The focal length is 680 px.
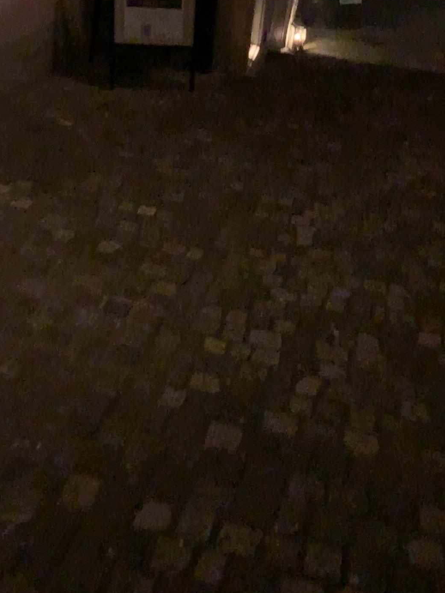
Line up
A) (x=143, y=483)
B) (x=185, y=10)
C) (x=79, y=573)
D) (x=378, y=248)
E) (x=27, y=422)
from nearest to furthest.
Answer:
(x=79, y=573) → (x=143, y=483) → (x=27, y=422) → (x=378, y=248) → (x=185, y=10)

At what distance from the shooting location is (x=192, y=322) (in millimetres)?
2342

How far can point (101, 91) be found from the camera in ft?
14.4

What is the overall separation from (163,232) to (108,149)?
93 cm

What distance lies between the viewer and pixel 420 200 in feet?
11.5

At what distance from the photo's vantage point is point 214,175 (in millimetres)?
3458

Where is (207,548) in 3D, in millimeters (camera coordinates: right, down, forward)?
(-33, 562, 1569)

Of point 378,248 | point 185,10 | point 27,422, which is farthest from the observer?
point 185,10

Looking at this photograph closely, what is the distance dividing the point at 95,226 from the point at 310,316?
100 centimetres

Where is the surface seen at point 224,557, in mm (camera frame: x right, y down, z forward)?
(3, 573, 1544)

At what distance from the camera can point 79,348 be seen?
7.04 feet

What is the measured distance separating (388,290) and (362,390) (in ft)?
2.16

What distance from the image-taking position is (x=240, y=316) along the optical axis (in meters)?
2.40

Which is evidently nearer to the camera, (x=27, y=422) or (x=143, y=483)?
(x=143, y=483)

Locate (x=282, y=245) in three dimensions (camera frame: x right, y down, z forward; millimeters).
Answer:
(252, -215, 2890)

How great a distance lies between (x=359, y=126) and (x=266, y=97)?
0.69 metres

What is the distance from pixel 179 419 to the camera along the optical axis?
6.31 feet

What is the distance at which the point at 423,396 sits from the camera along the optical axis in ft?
6.88

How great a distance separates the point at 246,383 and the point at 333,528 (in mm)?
548

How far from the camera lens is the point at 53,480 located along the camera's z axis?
1680 millimetres

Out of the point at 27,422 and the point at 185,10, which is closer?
the point at 27,422

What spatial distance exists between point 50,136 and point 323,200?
150cm
